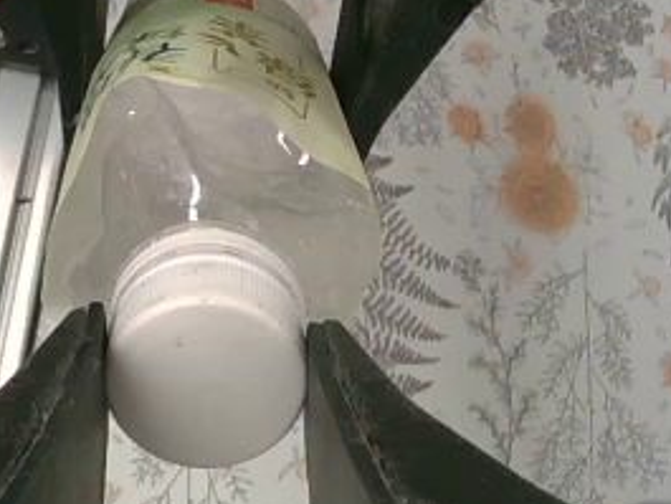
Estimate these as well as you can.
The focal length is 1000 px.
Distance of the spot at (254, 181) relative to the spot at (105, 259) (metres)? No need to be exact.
0.03 meters
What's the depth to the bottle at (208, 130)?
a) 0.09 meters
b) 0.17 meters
b)
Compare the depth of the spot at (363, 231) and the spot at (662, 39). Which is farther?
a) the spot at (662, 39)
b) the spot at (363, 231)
a)
